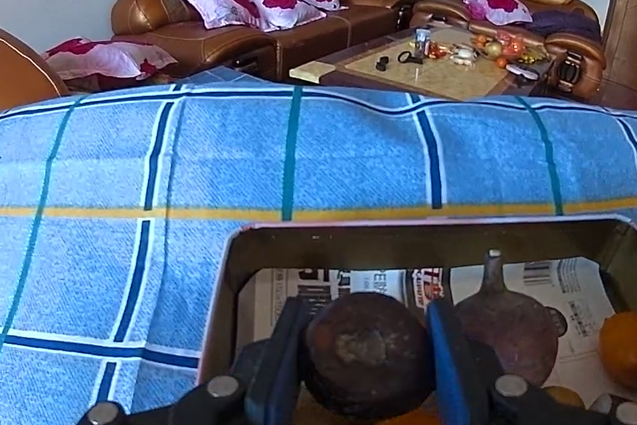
gripper opening for the dark round fruit at <365, 350>: 3.4 centimeters
further back: the blue checked cloth at <59, 236> or the dark round fruit at <365, 350>: the blue checked cloth
